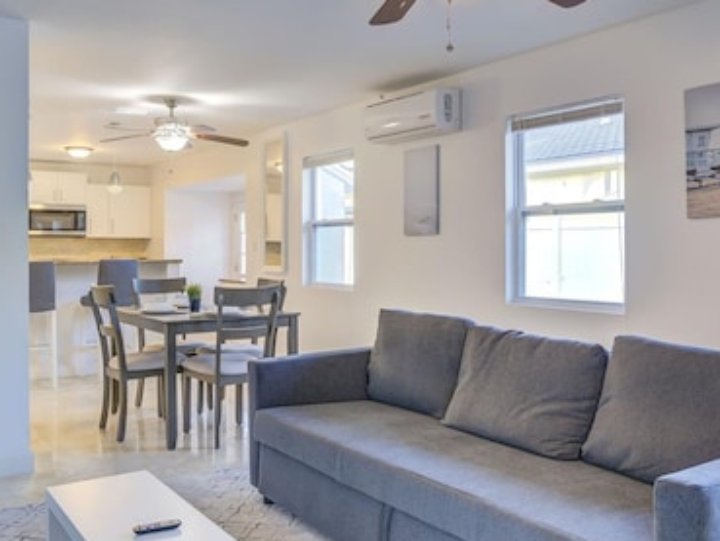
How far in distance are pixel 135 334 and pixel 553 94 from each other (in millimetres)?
4297

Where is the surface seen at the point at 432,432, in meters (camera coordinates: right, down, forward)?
(0.28, 0.63, 2.79)

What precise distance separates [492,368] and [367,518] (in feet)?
2.48

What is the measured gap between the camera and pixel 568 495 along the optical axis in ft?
6.89

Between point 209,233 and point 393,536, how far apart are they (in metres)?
7.54

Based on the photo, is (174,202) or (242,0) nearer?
(242,0)

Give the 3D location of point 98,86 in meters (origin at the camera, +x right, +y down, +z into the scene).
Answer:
(-1.89, -1.32, 5.06)

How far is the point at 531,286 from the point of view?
14.6 ft

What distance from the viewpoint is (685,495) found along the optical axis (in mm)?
1620

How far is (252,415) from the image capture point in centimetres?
325

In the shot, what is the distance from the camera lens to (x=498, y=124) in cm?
452

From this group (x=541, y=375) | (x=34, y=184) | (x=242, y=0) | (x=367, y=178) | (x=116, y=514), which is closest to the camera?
(x=116, y=514)

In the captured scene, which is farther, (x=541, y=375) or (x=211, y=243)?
(x=211, y=243)

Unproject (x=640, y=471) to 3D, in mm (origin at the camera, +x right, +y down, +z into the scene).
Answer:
(863, 616, 2227)

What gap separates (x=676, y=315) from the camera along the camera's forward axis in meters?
3.61

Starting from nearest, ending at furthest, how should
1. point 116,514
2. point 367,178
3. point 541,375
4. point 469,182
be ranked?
point 116,514 → point 541,375 → point 469,182 → point 367,178

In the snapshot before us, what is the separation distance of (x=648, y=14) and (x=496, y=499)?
2697 millimetres

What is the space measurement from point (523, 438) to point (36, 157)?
7709 millimetres

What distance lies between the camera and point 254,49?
4.20 metres

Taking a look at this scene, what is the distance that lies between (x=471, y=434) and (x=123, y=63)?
10.5ft

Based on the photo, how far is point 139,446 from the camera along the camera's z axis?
13.6 ft

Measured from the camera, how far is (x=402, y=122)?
196 inches
